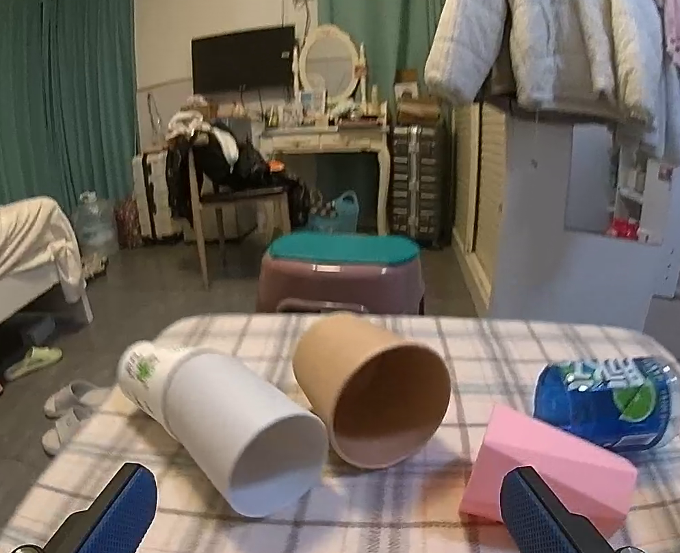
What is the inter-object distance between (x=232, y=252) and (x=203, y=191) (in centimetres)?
62.3

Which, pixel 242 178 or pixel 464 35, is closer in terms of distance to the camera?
pixel 464 35

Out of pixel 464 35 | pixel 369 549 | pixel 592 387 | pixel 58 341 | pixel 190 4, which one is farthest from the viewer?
pixel 190 4

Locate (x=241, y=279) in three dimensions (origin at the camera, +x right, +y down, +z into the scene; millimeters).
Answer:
(-486, 9, 2046)

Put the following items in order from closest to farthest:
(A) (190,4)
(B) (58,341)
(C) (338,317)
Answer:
(C) (338,317)
(B) (58,341)
(A) (190,4)

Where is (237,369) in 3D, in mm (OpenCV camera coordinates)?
(-65, 58, 257)

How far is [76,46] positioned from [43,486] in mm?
3860

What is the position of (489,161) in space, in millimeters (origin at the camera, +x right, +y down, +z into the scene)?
(611, -493, 1626)

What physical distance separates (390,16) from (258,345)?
263.6 centimetres

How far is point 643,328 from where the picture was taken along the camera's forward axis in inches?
49.12

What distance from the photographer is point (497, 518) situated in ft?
0.65

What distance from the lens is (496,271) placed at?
1254 millimetres

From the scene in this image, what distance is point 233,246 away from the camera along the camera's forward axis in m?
2.58

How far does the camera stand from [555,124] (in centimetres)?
105.6

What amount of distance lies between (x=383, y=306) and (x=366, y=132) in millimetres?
1746

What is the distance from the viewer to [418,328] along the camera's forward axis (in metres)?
0.44

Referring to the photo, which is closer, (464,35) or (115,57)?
(464,35)

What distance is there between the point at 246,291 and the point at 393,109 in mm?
1420

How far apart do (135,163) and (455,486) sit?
9.479 feet

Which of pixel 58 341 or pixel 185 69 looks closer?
pixel 58 341

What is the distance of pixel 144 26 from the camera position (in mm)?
2589

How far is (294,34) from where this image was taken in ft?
8.09

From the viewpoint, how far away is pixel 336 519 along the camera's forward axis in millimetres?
218
